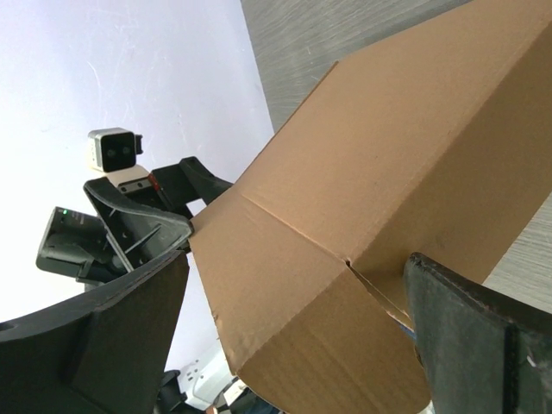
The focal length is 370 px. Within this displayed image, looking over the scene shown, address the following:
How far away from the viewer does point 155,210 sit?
1.121 feet

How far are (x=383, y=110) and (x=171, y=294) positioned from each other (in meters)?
0.15

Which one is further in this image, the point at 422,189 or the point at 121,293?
the point at 422,189

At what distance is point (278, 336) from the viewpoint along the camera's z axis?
137 mm

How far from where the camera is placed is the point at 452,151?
142 mm

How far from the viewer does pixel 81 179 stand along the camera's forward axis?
2.489 ft

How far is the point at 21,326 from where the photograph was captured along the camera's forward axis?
75 millimetres

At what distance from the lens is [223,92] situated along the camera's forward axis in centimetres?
82.9

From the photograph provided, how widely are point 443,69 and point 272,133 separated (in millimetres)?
709

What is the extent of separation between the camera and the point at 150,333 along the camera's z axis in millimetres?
115

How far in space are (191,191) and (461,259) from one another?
1.118 ft

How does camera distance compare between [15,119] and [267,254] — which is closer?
[267,254]

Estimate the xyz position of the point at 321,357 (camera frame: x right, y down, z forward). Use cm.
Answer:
(1.7, 5.6, 13.7)

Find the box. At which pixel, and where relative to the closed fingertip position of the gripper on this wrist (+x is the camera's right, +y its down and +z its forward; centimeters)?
[457,130], offset (6.5, -5.0, -0.5)

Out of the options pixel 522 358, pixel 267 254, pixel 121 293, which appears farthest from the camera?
pixel 267 254

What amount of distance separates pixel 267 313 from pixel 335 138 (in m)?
0.13

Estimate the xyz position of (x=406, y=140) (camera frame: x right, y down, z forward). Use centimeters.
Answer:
(6.0, -3.0, 16.6)

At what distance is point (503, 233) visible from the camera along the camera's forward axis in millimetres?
152
